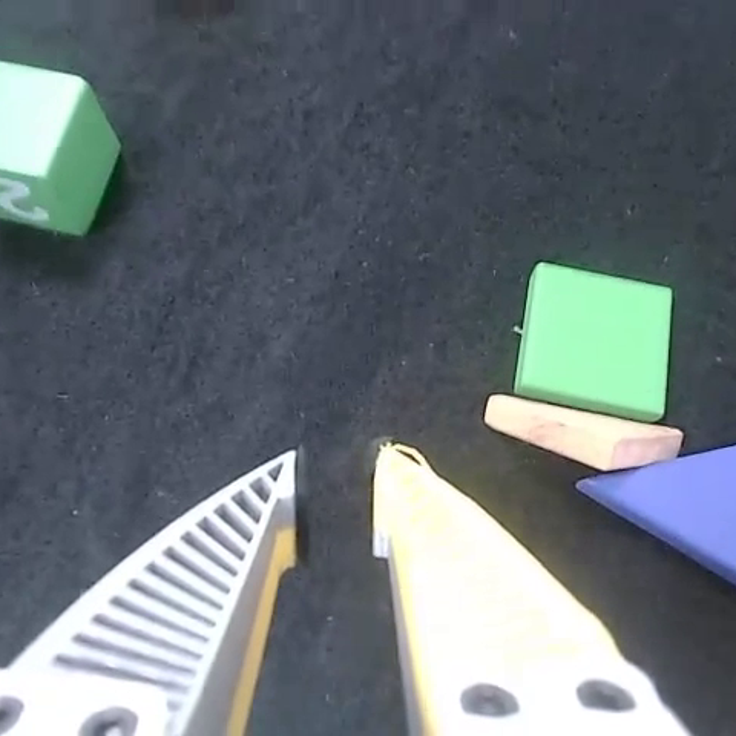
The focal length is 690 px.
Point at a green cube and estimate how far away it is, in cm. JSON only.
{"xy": [31, 146], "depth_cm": 16.3}
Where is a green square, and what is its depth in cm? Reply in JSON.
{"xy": [595, 339], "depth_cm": 16.9}
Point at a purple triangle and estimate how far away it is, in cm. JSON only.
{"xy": [732, 497], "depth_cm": 15.7}
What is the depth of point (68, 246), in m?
0.185
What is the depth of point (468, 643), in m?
0.084
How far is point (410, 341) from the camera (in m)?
0.177
